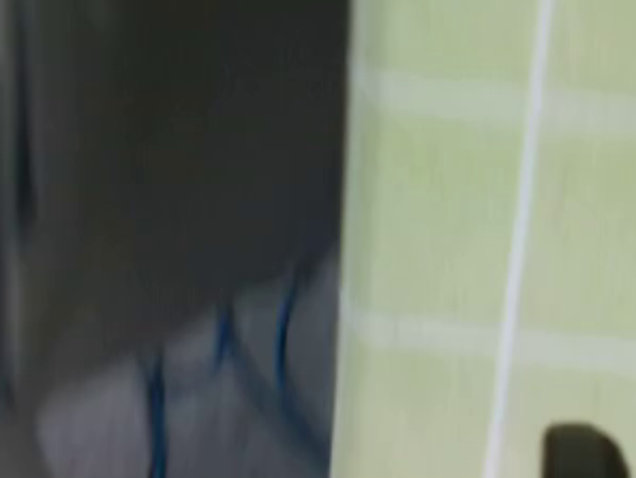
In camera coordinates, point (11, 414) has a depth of 309 mm.
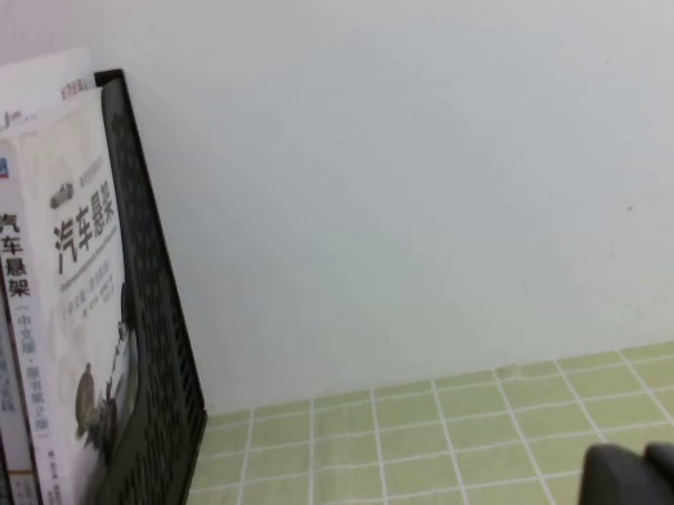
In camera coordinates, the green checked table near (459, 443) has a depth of 507 mm.
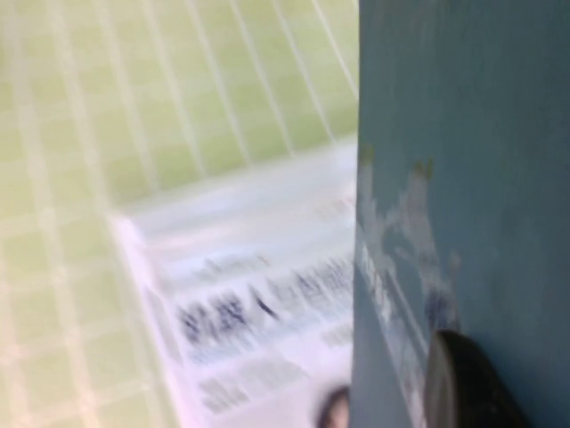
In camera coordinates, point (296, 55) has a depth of 503 mm.
